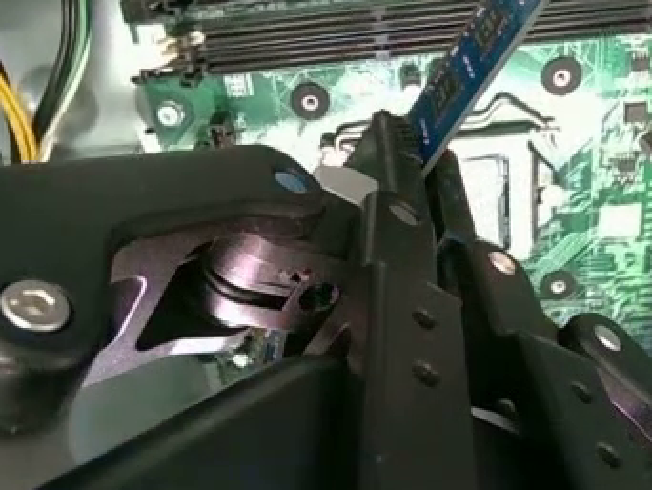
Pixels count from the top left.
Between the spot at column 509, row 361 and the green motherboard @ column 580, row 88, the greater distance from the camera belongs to the green motherboard @ column 580, row 88.
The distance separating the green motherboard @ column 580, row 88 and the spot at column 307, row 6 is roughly 0.08 meters.
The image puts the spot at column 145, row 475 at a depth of 0.07 meters.
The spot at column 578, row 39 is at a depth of 0.21 meters.
